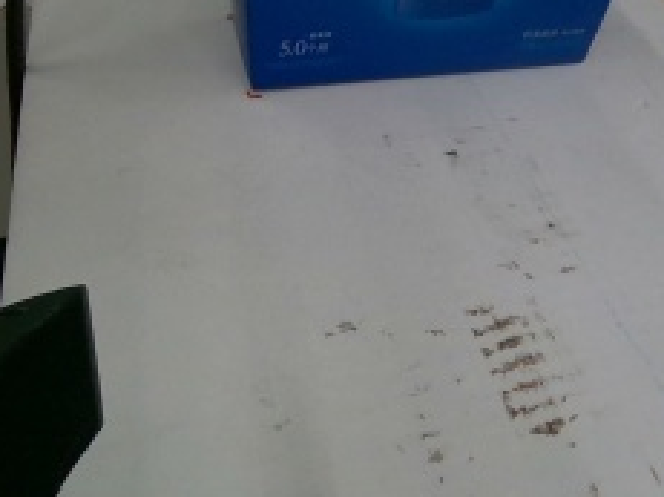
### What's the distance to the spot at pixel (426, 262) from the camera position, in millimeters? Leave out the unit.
333

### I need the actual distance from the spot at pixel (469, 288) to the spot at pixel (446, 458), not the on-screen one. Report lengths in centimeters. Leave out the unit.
9.3

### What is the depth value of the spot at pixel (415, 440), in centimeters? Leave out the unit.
26.9

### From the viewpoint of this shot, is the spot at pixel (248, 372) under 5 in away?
No.

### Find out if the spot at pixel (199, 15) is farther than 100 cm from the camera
No.

